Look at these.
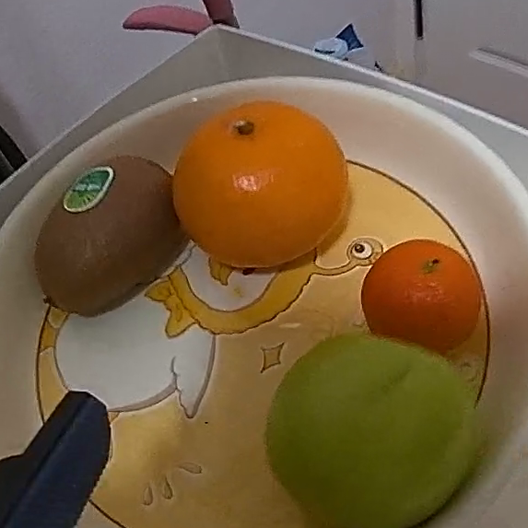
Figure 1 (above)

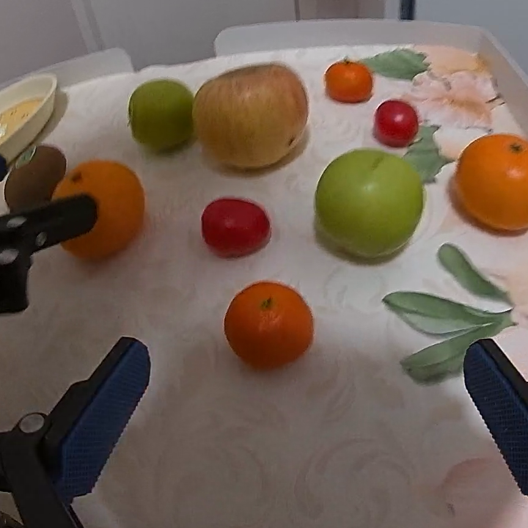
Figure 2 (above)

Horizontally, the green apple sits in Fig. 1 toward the right.
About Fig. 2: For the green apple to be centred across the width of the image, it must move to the left.
